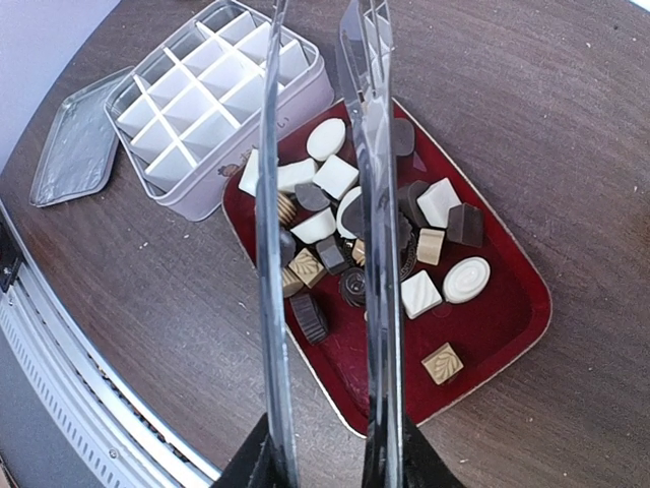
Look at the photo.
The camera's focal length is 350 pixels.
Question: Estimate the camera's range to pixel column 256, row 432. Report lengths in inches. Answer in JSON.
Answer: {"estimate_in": 3.0}

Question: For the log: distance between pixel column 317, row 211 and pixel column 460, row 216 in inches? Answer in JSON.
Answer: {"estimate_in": 4.2}

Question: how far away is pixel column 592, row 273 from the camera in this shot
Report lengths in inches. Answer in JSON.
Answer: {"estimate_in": 8.5}

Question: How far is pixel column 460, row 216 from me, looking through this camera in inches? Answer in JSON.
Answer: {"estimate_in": 8.7}

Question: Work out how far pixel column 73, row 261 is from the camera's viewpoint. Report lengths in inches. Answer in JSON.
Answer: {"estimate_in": 12.8}

